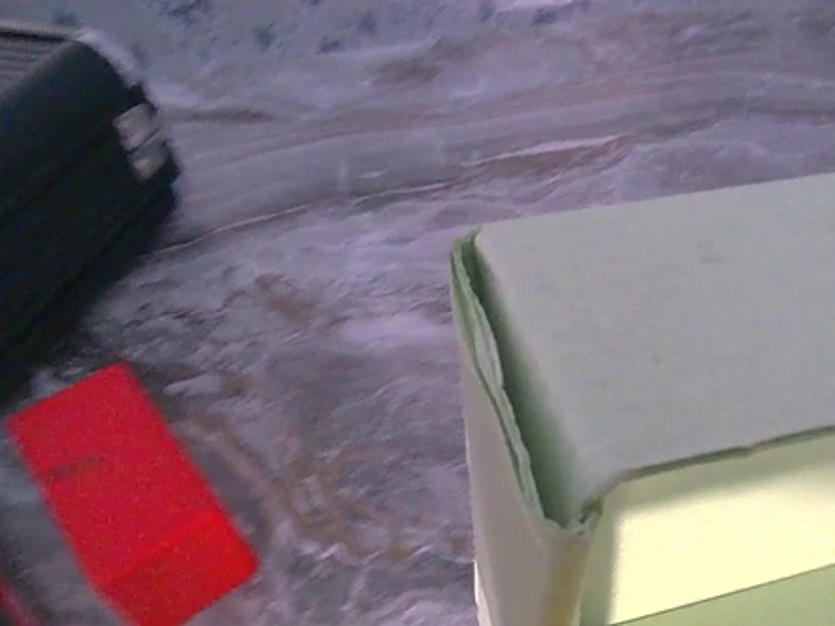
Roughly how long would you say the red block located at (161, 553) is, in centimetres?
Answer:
6.5 centimetres
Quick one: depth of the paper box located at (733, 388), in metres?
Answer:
0.068 metres
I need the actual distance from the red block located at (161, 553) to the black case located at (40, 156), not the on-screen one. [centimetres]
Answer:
12.9 centimetres
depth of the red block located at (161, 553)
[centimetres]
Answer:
15.7 centimetres
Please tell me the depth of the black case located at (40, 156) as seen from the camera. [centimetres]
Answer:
20.9 centimetres
